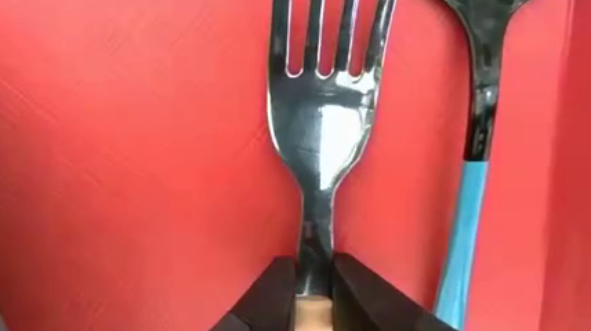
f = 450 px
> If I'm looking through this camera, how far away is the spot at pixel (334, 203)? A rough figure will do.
I'd estimate 4 in.
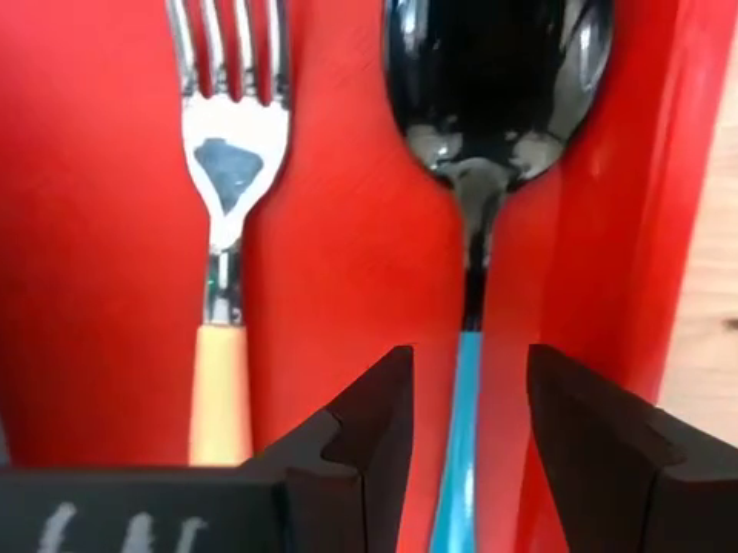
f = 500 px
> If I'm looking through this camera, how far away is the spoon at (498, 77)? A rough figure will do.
I'd estimate 4 in.
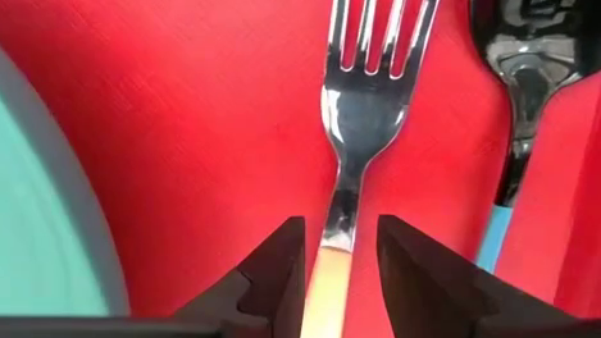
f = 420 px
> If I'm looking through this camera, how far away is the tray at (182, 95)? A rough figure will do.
I'd estimate 5 in.
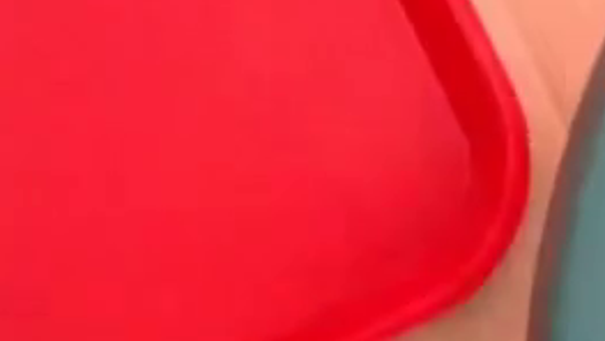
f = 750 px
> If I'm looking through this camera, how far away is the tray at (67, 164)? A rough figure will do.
I'd estimate 12 in.
